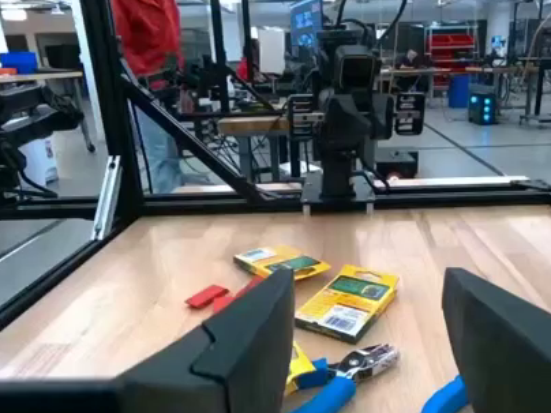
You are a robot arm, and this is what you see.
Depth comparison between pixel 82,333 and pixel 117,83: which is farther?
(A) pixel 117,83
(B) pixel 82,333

(A) pixel 117,83

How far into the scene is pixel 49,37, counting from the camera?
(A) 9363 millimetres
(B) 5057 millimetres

(B) 5057 millimetres

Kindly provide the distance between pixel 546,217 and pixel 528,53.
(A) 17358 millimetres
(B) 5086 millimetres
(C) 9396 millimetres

(B) 5086 millimetres

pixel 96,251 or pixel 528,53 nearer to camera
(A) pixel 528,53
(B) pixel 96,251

(B) pixel 96,251

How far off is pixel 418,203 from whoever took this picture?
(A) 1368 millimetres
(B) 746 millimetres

(B) 746 millimetres

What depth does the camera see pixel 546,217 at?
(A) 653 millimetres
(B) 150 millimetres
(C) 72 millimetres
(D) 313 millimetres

(A) 653 millimetres

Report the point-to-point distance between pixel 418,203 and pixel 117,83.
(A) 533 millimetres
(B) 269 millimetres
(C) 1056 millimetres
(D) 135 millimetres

(A) 533 millimetres

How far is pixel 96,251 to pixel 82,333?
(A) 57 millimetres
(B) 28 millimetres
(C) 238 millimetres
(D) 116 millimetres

(C) 238 millimetres

